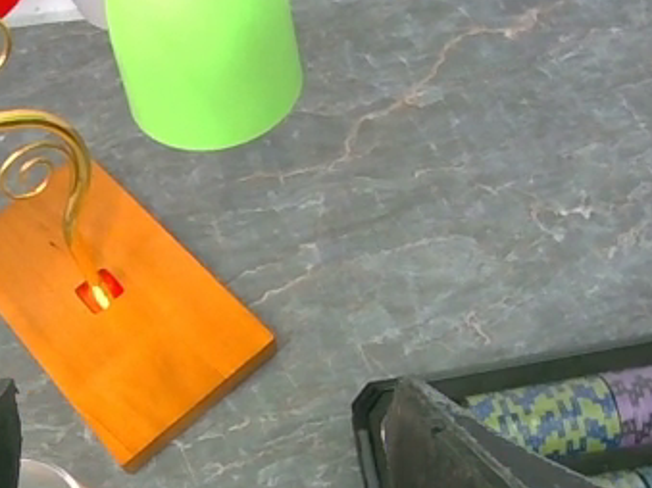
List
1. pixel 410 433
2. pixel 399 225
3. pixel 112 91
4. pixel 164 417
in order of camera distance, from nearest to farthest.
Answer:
pixel 410 433 < pixel 164 417 < pixel 399 225 < pixel 112 91

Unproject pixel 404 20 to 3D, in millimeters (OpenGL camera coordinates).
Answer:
(58, 171, -665)

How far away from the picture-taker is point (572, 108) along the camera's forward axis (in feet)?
1.991

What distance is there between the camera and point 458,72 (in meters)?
0.632

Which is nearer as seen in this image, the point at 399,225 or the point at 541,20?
the point at 399,225

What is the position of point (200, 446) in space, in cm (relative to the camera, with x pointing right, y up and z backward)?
(-7.5, -12.2, -48.7)

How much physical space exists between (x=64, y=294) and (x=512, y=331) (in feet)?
0.924

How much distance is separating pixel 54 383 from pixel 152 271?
0.096m

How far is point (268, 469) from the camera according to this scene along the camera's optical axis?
1.566 feet

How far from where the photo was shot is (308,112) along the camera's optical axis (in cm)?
62.1

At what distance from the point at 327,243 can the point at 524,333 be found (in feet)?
0.446

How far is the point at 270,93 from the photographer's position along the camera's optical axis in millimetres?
367

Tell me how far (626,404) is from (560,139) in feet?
0.742

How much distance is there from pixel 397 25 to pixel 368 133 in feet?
0.351

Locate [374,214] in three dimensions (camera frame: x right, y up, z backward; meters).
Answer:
(0.030, 0.019, -0.570)

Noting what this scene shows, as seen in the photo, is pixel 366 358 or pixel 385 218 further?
pixel 385 218

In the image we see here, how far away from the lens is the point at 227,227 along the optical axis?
1.872ft

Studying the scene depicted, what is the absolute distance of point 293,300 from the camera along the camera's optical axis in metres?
0.538

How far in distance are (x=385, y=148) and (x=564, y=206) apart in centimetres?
12.4

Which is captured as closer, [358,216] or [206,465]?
[206,465]

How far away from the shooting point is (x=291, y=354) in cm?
51.6

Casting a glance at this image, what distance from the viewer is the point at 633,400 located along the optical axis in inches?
16.71

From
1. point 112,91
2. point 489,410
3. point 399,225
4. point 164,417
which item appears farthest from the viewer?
point 112,91
